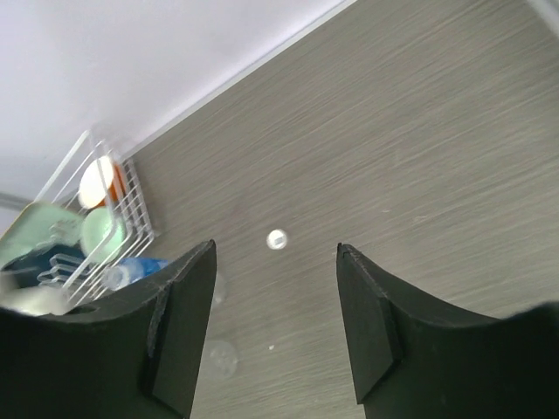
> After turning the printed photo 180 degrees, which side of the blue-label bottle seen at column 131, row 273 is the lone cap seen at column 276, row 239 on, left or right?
left
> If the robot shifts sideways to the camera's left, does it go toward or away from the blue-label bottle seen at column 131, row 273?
toward
